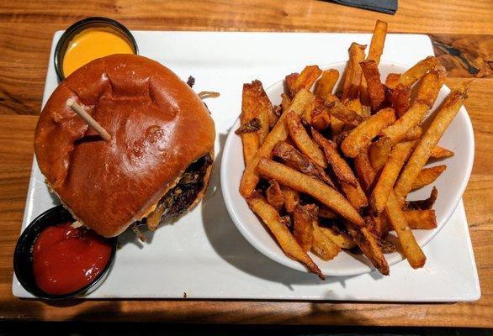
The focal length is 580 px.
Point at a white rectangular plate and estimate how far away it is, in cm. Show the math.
Location: (211, 226)
Edge pixels: (43, 102), (477, 283)
Size in the image = √((477 - 43)² + (283 - 102)²) = 470 px
True size ≈ 32.2 cm
Depth = focal length · true size / size in the image = 580 · 32.2 / 470 = 39.7 cm
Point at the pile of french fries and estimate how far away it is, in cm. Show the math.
Location: (347, 157)
Edge pixels: (274, 235), (436, 59)
Size in the image = √((436 - 274)² + (235 - 59)²) = 239 px
True size ≈ 13.9 cm
Depth = focal length · true size / size in the image = 580 · 13.9 / 239 = 33.7 cm
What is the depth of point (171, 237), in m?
0.398
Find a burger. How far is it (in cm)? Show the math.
Location: (134, 149)
Edge pixels: (36, 132), (213, 155)
Size in the image = √((213 - 36)² + (155 - 132)²) = 178 px
True size ≈ 11.0 cm
Depth = focal length · true size / size in the image = 580 · 11.0 / 178 = 35.8 cm
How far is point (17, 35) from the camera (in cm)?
48.7
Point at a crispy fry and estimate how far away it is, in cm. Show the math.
Location: (430, 140)
Edge pixels: (396, 196), (466, 81)
Size in the image = √((466 - 396)² + (196 - 81)²) = 135 px
True size ≈ 7.8 cm
Depth = focal length · true size / size in the image = 580 · 7.8 / 135 = 33.5 cm
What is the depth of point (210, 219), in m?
0.403
